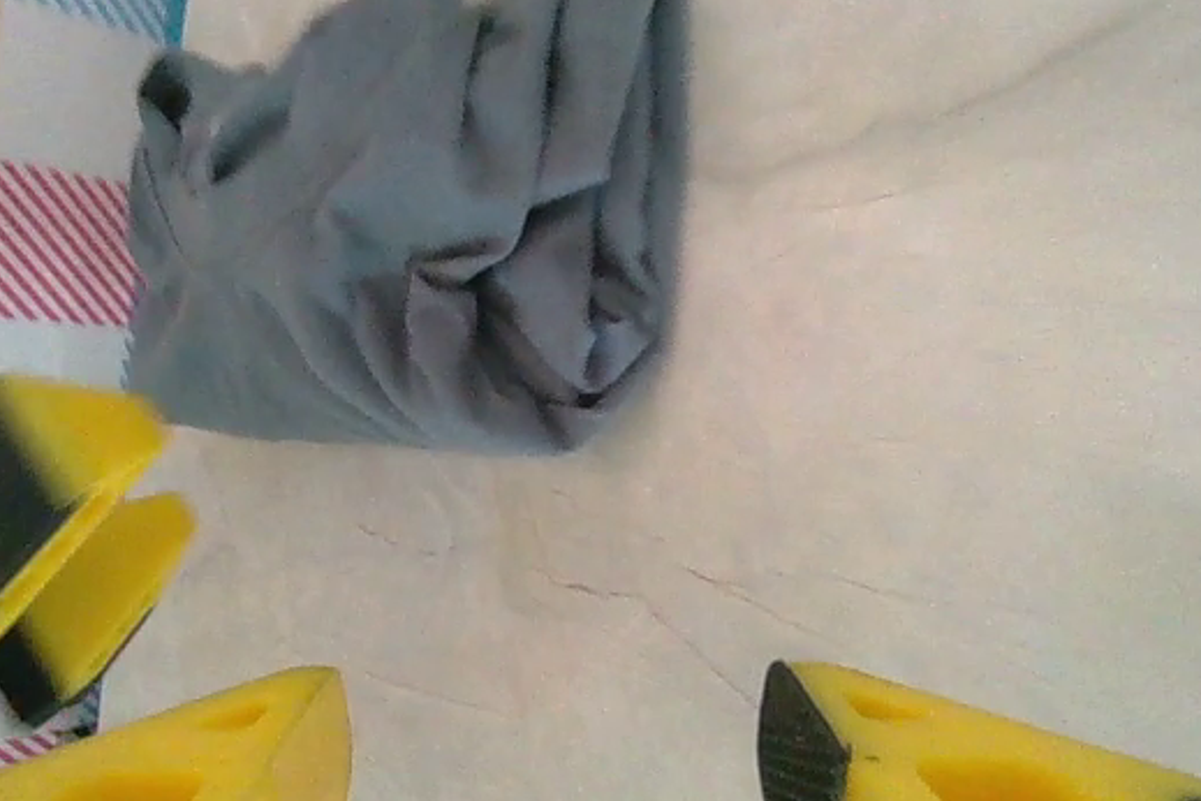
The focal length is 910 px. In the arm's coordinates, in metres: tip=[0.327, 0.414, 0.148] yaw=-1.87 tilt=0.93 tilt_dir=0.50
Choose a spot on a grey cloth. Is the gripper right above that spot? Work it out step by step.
Grey cloth: at (403, 232)
Where the gripper would land: (997, 595)
Gap right in the image: about -0.122 m
Gap up in the image: about 0.091 m
Image right, in the arm's axes = (cos(yaw), sin(yaw)) = (cos(-1.87), sin(-1.87)) = (-0.295, -0.956)
Image up, in the arm's axes = (-sin(yaw), cos(yaw)) = (0.956, -0.295)
Move = gap right * image right + gap up * image up = -0.122 * (-0.295, -0.956) + 0.091 * (0.956, -0.295) = (0.123, 0.090) m
New position = tip + move = (0.327, 0.414) + (0.123, 0.090) = (0.450, 0.504) m
Length of the move = sqrt(0.123^2 + 0.090^2) = 0.152 m
Lined up (within 0.02 m)? 0.152 >= 0.02, so no
